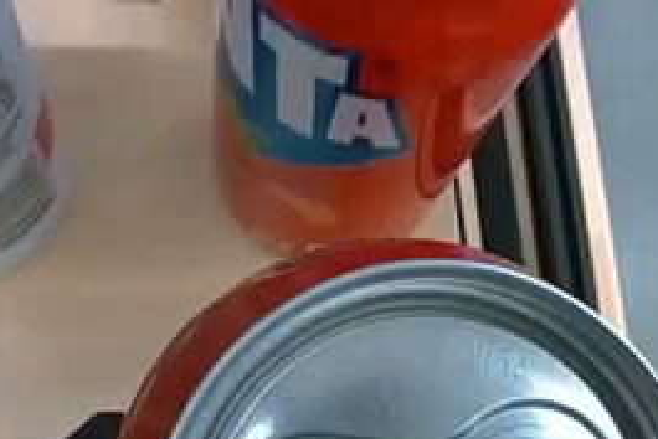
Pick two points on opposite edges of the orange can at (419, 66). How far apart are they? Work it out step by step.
True span: about 6.3 cm
Edges: (217, 66), (535, 66)
Span in the image = 535 - 217 = 318 px
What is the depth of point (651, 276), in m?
1.35
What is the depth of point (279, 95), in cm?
15.0
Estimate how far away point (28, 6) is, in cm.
24.0
